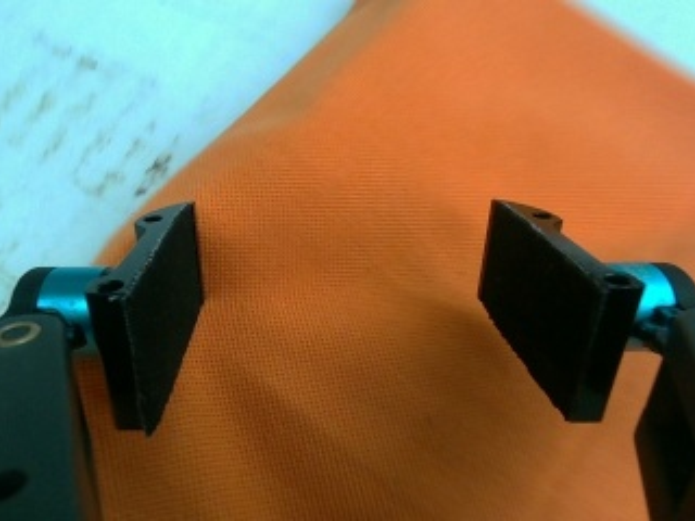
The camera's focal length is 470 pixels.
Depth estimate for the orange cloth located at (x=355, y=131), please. The camera is 122 mm from the orange cloth located at (x=355, y=131).
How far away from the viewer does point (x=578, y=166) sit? Maybe 148 mm.
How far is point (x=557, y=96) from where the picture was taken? Roughly 158 mm from the viewpoint.
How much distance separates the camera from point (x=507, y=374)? 108 mm from the camera.
